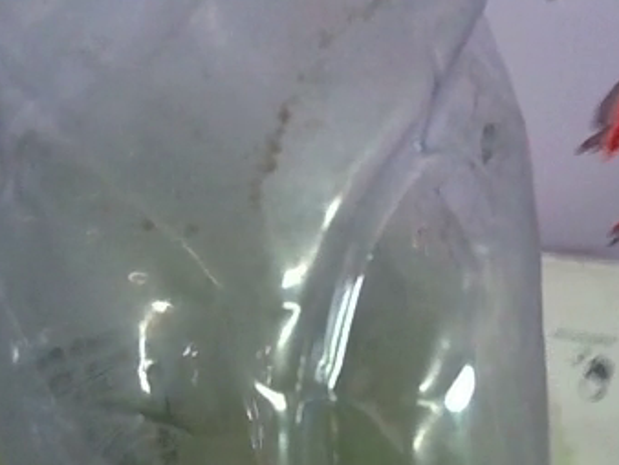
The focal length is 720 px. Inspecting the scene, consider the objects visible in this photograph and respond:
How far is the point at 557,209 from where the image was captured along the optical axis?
2.061ft

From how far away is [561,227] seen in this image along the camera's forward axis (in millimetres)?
655

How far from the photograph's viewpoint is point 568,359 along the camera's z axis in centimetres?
52.2

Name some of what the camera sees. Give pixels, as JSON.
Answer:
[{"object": "clear bottle", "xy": [268, 297]}]

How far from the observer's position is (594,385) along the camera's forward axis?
51.0cm

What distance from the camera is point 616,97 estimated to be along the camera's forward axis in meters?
0.546
